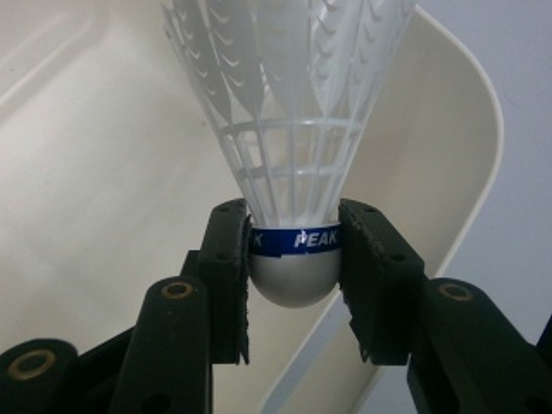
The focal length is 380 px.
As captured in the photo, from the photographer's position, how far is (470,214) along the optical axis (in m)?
0.106

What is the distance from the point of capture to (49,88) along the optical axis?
9.44 inches

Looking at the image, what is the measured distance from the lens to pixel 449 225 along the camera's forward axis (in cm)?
11.2

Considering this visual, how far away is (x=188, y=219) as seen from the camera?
23.8cm

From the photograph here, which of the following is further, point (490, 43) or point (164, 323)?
point (490, 43)

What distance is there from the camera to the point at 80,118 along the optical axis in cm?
24.0

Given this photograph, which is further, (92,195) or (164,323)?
(92,195)

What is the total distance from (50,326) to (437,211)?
21.5 cm

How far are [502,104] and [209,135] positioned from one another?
22.9 centimetres

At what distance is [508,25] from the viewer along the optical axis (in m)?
0.315

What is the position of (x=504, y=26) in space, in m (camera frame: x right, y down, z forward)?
(0.188, -0.148, 0.314)

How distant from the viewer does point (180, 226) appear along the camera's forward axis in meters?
0.236

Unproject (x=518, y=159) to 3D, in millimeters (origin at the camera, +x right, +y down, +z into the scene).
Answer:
(183, -36, 289)

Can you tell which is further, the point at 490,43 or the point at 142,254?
the point at 490,43

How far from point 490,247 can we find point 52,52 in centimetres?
33.1

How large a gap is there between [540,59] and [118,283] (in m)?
0.364

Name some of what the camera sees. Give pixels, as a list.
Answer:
- shuttlecock (292,130)

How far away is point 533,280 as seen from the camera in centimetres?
27.1
